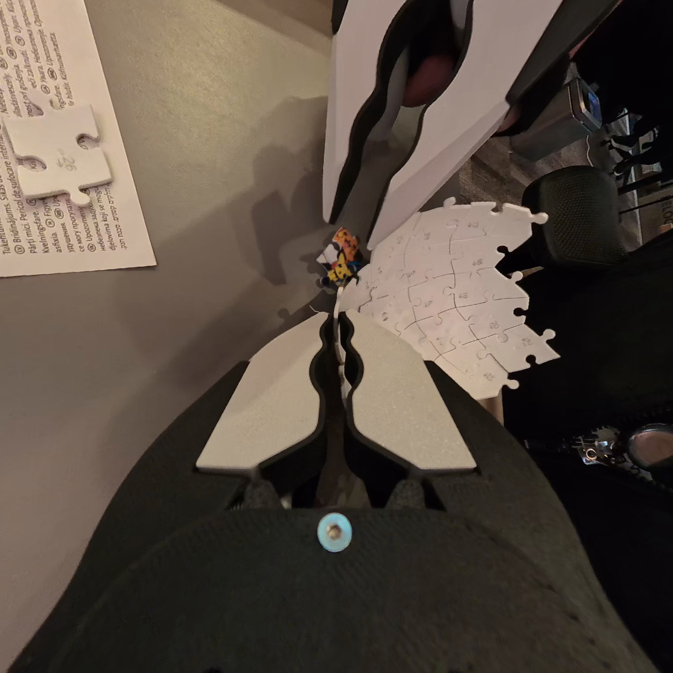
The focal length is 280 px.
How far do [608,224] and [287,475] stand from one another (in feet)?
1.05

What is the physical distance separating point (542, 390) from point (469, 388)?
3.58 inches

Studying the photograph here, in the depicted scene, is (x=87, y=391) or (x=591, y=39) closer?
(x=87, y=391)

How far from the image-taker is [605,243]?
0.23 metres

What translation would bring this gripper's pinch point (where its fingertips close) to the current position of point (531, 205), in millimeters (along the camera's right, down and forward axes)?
(142, -85, 63)

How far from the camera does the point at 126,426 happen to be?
0.11 meters

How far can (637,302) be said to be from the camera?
0.20 metres

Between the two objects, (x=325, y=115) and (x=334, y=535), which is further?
(x=325, y=115)

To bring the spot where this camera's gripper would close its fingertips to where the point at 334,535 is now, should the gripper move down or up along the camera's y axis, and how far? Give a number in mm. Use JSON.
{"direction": "down", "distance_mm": 47}

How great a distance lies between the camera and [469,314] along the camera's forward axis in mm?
182

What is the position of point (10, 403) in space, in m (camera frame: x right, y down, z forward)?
(-0.106, 0.022, 0.092)

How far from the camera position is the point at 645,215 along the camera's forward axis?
3.13m

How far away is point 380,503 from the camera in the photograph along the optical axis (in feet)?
0.55

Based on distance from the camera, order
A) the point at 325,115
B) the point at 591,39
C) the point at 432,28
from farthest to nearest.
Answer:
1. the point at 591,39
2. the point at 325,115
3. the point at 432,28

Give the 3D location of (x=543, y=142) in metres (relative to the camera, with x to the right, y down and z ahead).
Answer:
(1.414, -1.325, 1.929)

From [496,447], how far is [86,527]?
5.37 inches

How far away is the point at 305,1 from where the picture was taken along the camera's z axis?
172 millimetres

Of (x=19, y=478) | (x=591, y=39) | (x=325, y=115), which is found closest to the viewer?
(x=19, y=478)

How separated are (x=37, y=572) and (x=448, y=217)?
0.726ft

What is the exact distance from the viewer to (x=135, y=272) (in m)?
0.11

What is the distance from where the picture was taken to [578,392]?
20.8cm

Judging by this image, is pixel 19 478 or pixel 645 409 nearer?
pixel 19 478

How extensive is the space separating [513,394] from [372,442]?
231 millimetres

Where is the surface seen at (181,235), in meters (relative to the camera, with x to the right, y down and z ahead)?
(-0.068, -0.044, 0.124)

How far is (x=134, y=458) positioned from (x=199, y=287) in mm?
73

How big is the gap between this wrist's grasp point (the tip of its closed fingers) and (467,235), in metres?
0.09

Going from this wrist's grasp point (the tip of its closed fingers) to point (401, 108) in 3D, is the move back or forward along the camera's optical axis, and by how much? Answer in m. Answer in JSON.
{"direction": "forward", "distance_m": 0.072}
